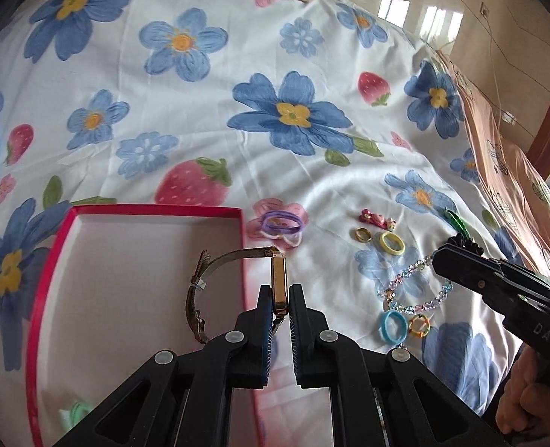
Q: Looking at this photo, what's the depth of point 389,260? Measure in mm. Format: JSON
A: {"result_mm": 274}
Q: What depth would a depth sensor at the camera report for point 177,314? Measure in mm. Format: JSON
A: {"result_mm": 183}
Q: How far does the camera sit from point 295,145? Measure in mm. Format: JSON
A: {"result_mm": 417}
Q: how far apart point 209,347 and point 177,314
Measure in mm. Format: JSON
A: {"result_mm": 132}
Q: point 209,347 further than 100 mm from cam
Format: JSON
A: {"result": false}
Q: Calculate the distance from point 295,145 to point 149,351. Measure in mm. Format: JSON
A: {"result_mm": 393}
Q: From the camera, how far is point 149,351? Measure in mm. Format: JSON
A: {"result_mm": 155}
